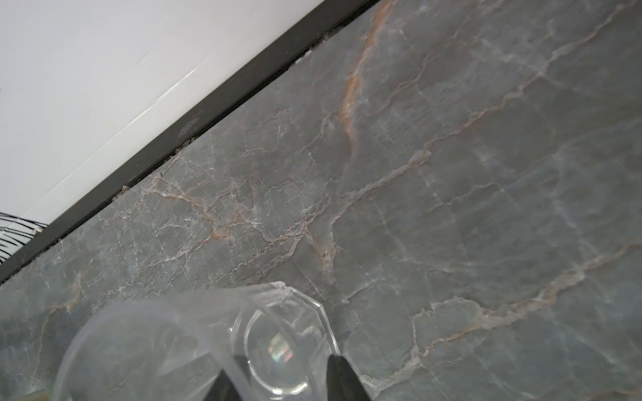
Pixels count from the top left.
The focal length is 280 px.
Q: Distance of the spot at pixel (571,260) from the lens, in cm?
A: 12.2 centimeters
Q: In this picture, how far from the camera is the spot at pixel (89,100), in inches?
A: 7.3 inches
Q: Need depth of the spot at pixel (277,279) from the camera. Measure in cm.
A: 16.0 centimeters
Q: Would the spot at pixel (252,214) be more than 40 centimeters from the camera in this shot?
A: no
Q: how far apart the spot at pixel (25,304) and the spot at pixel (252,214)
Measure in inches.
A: 10.9 inches
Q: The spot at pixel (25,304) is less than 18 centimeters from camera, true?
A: no
